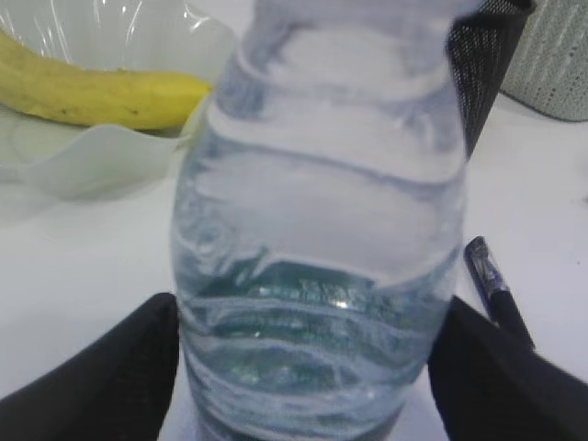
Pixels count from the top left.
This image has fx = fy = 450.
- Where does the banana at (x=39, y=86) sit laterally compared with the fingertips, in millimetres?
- 166 millimetres left to line up with the banana at (x=39, y=86).
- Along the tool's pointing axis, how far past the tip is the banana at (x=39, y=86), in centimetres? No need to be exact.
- About 20 centimetres, forward only.
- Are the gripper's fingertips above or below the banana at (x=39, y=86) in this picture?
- In the picture, the gripper's fingertips are below the banana at (x=39, y=86).
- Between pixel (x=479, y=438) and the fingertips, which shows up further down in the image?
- In the image, pixel (x=479, y=438) appears further down.
